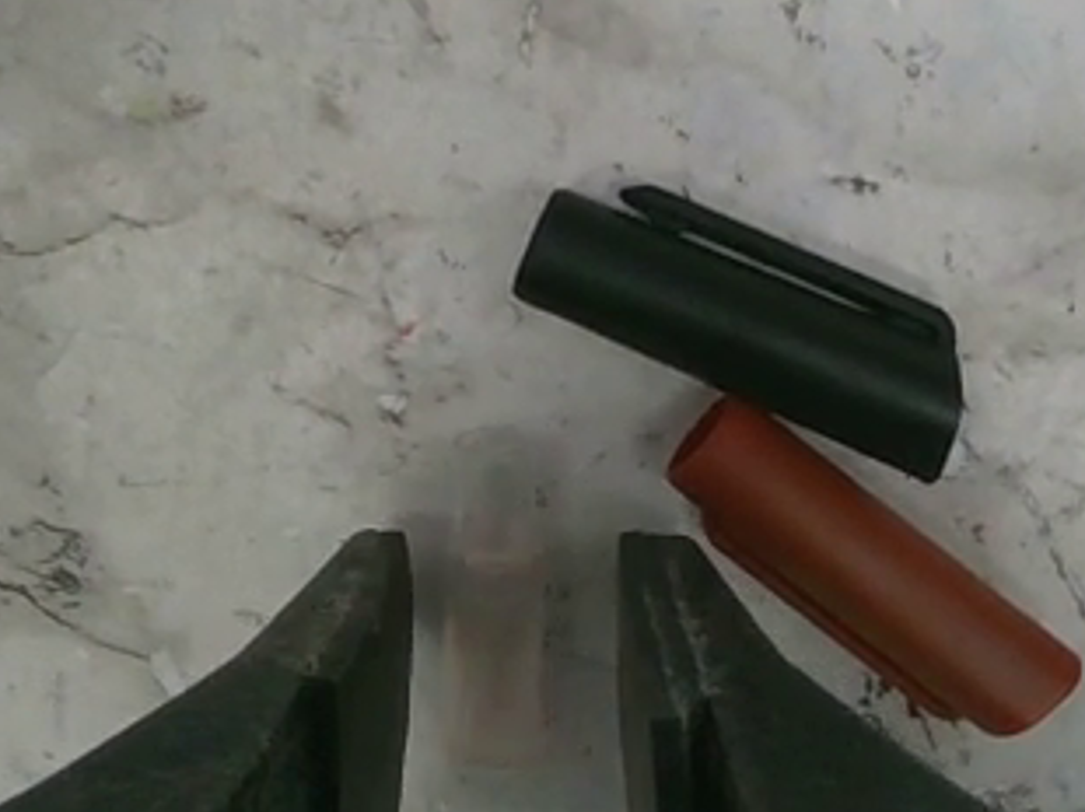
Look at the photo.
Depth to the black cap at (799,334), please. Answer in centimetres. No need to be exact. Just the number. 14
